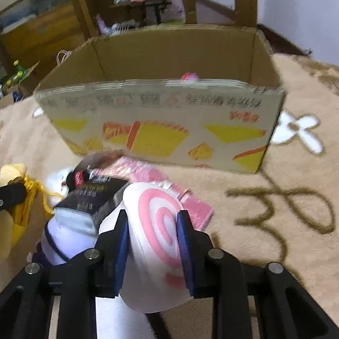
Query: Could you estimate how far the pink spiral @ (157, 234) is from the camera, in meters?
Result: 0.102 meters.
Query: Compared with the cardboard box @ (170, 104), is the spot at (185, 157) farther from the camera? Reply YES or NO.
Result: YES.
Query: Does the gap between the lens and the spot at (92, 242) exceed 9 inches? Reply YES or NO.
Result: NO.
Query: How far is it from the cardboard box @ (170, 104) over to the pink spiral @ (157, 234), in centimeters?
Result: 9.9 centimeters.
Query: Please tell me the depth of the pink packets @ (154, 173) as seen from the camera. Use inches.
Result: 8.2 inches.
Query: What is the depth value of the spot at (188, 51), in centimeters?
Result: 23.7 centimeters.
